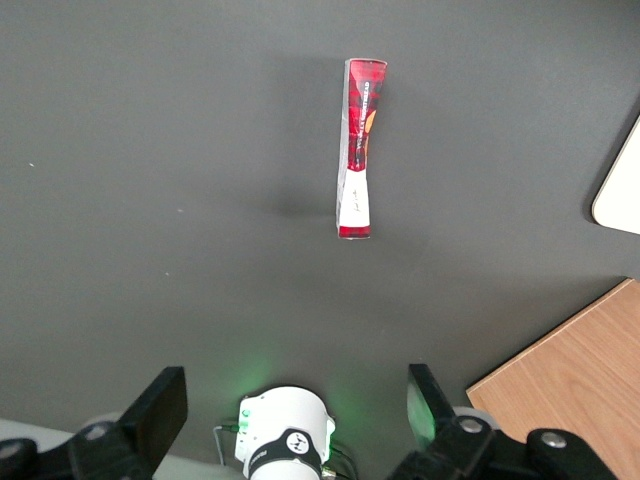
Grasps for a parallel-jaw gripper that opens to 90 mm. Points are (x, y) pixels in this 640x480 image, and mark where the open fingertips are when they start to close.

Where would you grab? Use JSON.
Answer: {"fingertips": [[336, 152], [372, 154]]}

